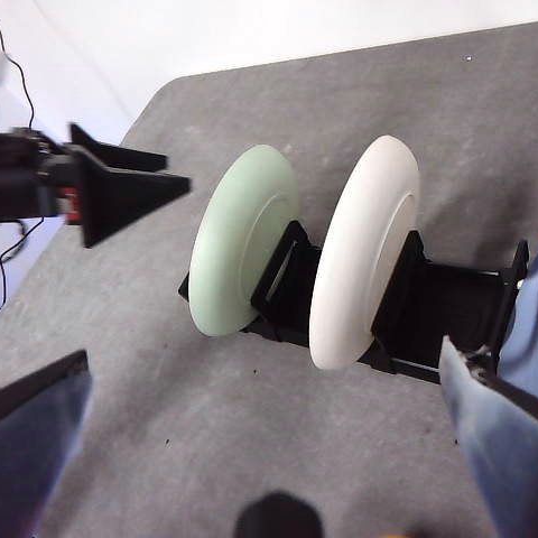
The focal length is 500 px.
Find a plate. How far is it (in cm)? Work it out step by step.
Pixel: (253, 204)
Opposite edges: (202, 332), (277, 151)
Size in pixels = √((277 - 202)² + (332 - 151)²) = 196 px
Real size ≈ 18.2 cm
Distance from the camera = focal length × real size / size in pixels = 500 × 18.2 / 196 = 46.4 cm
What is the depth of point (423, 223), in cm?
55.0
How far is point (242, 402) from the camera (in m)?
0.53
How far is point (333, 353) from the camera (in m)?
0.38
